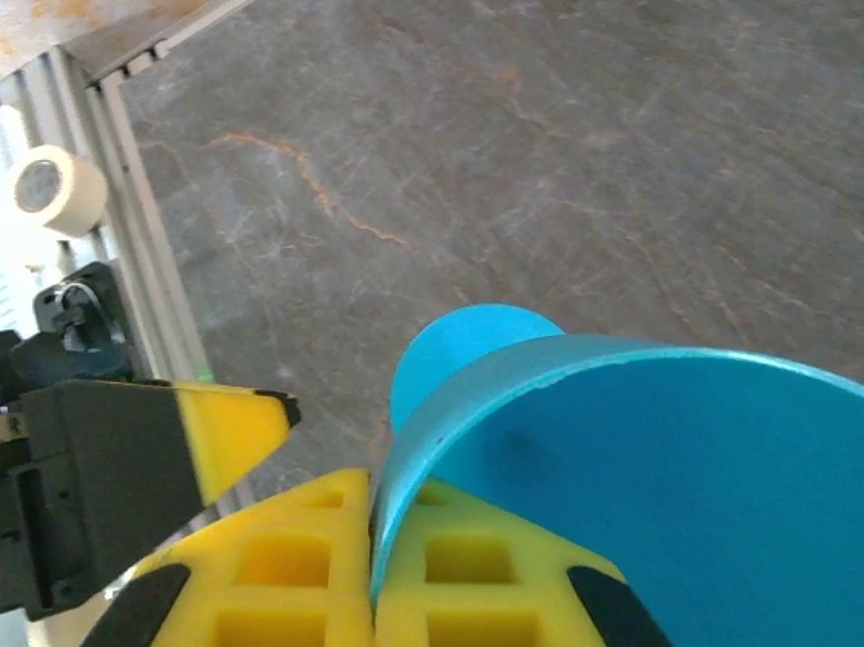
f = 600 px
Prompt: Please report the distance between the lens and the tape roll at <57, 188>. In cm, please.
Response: 45.0 centimetres.

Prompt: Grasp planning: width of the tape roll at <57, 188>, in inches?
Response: 2.8 inches.

